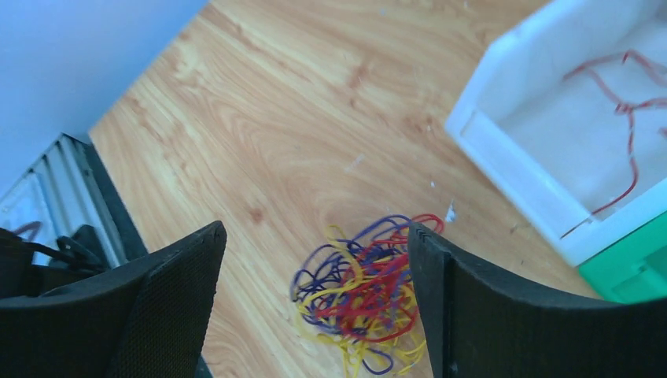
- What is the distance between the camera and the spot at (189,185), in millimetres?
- 374mm
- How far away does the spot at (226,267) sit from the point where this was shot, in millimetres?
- 313mm
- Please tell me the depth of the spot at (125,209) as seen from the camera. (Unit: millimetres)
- 412mm
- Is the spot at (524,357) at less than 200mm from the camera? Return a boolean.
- true
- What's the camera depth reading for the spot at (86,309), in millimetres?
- 64mm
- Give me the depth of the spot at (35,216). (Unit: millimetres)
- 468mm
